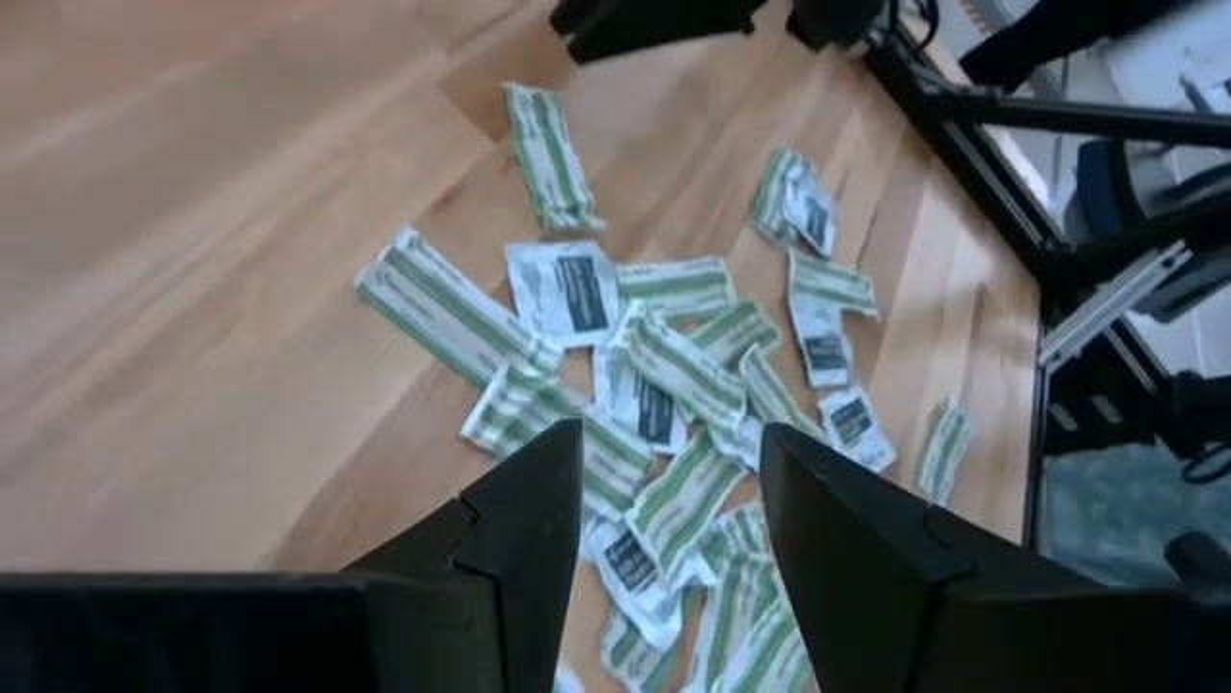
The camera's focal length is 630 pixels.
the narrow white-and-green strip @ <562, 199> estimated length - 0.08m
